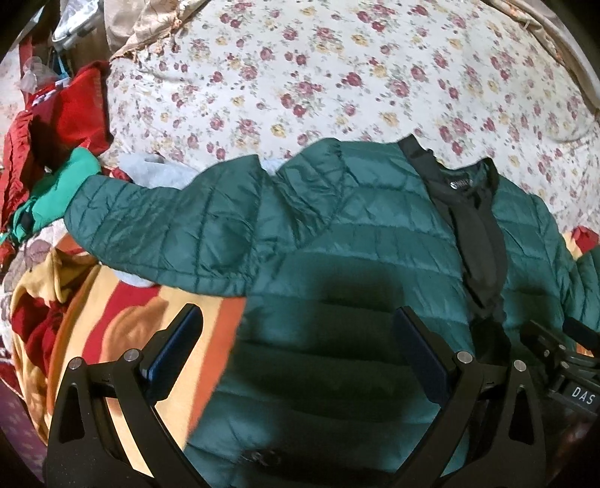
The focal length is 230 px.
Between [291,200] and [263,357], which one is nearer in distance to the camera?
[263,357]

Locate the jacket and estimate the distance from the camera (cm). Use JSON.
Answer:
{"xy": [337, 233], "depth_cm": 23.9}

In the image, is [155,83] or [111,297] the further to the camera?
[155,83]

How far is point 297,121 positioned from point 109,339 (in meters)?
0.395

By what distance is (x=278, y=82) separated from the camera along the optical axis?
31.7 centimetres

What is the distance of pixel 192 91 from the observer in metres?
0.359

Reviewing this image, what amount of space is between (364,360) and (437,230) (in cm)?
17.1

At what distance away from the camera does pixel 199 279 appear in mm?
199

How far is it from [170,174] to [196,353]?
29.0 cm

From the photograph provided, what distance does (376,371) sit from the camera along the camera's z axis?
146 mm

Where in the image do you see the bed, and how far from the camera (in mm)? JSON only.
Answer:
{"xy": [337, 75], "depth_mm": 286}

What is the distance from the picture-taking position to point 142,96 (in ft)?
1.195

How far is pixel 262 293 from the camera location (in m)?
0.197

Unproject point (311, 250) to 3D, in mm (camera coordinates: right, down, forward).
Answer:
(13, 4, 224)

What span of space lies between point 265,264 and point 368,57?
35.1 cm

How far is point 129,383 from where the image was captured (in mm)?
49

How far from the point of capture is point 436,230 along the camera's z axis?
0.232 metres

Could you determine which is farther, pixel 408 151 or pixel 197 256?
pixel 408 151

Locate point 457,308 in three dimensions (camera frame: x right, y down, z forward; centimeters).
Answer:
(15.6, 6.0, 18.0)
